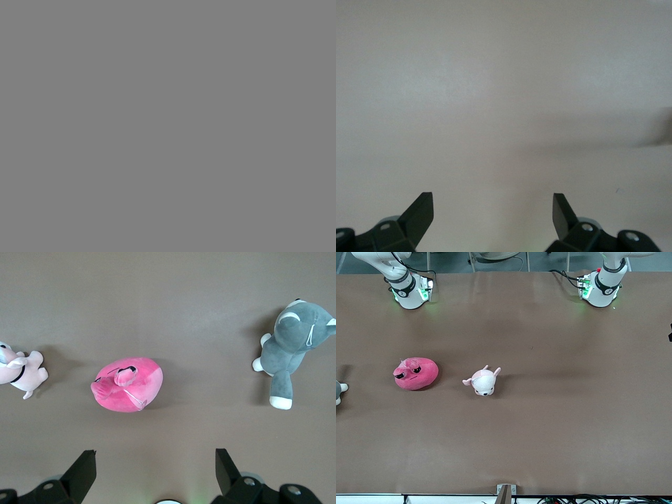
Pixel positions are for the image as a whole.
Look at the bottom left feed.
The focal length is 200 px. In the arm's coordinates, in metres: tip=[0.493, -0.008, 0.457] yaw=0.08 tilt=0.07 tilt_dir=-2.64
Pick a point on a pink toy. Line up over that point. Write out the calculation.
Pink toy: at (129, 383)
Where the gripper would land: (174, 376)
Gap right in the picture ≈ -0.096 m
Gap up in the picture ≈ 0.007 m, after correcting for the viewing angle (in raw pixels, the point is below the landing spot)
Picture right, in the arm's axes = (cos(yaw), sin(yaw)) = (cos(0.08), sin(0.08)) = (0.997, 0.080)
Picture up, in the arm's axes = (-sin(yaw), cos(yaw)) = (-0.080, 0.997)
Move = gap right × picture right + gap up × picture up = -0.096 × (0.997, 0.080) + 0.007 × (-0.080, 0.997) = (-0.096, -0.001) m
New position = tip + move = (0.493, -0.008) + (-0.096, -0.001) = (0.397, -0.009) m
Length of the move = √((-0.096)² + (-0.001)²) = 0.096 m
Lined up before moving (within 0.02 m)? 0.096 ≥ 0.02, so no
